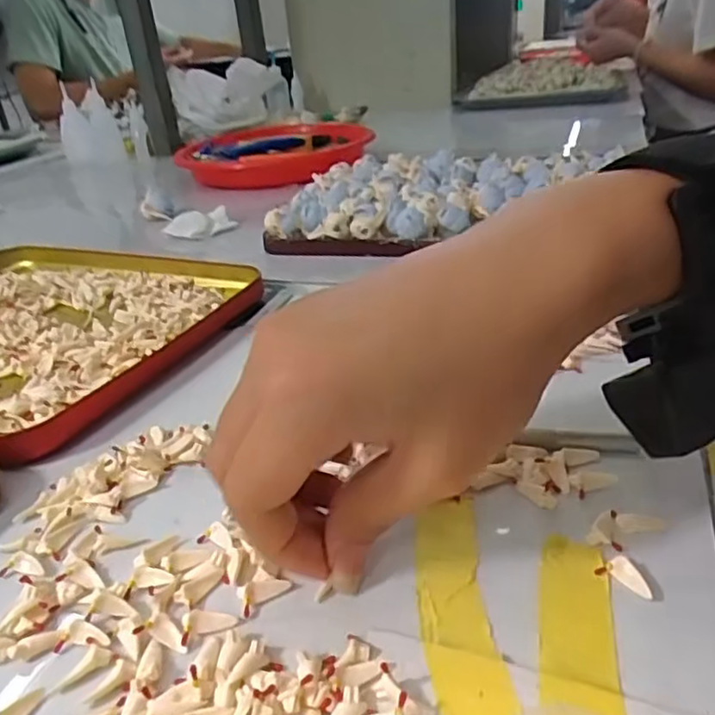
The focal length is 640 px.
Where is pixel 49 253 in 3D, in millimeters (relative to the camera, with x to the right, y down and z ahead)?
(-237, -80, 496)

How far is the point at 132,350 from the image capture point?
0.34 metres

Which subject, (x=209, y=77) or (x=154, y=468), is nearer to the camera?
(x=154, y=468)

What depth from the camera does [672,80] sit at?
121.6 cm

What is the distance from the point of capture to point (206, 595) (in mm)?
203

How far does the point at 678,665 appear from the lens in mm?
169

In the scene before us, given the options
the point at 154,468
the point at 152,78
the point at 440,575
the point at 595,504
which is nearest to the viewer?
the point at 440,575

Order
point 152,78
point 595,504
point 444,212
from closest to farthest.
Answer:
point 595,504, point 444,212, point 152,78

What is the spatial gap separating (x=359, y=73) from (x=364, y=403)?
111.5 centimetres

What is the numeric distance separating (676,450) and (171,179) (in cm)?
71.7

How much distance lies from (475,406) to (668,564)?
0.09 m

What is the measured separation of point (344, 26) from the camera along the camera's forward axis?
106.0 cm

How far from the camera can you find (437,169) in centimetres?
56.5

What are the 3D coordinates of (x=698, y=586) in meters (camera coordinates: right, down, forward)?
(0.102, 0.068, 0.192)

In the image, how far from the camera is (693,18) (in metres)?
1.14

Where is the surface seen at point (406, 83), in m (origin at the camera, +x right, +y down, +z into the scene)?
(0.084, -0.469, 1.104)

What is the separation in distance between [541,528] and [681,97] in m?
1.26

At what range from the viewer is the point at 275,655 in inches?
7.16

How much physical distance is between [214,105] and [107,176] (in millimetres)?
175

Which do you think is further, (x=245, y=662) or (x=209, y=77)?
(x=209, y=77)

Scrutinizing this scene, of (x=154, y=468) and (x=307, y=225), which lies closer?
(x=154, y=468)

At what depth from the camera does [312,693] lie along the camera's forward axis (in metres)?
0.17

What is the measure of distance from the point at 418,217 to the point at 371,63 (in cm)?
79.3
